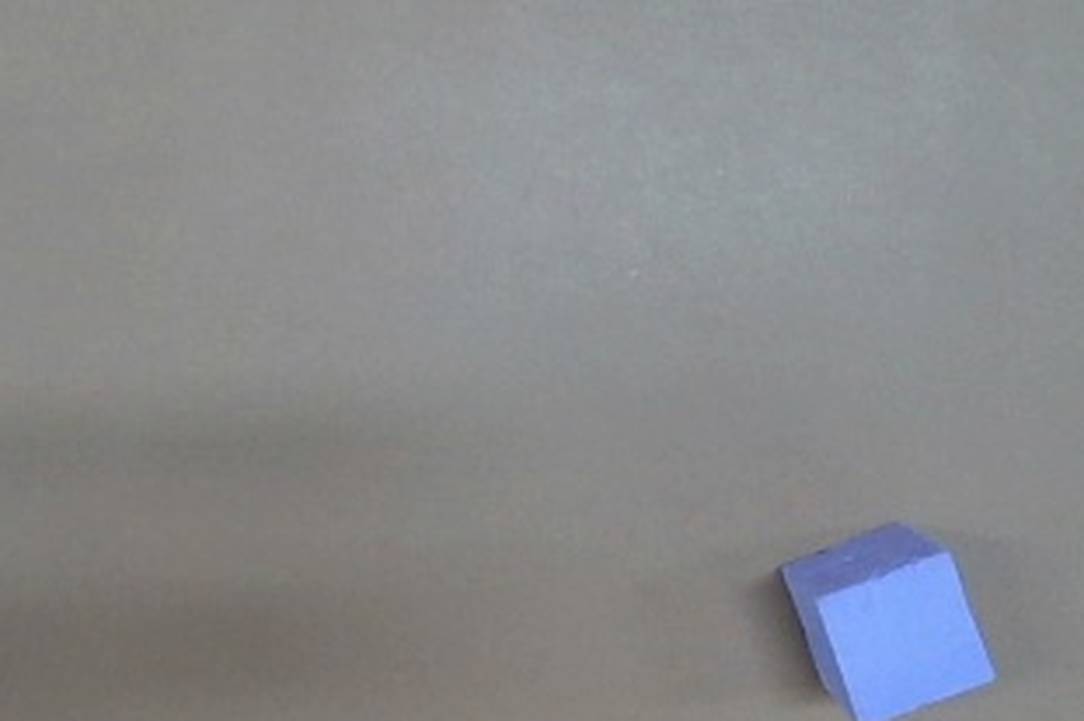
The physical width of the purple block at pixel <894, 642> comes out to 2.5 inches.
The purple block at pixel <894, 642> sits 21.6 inches from the camera.
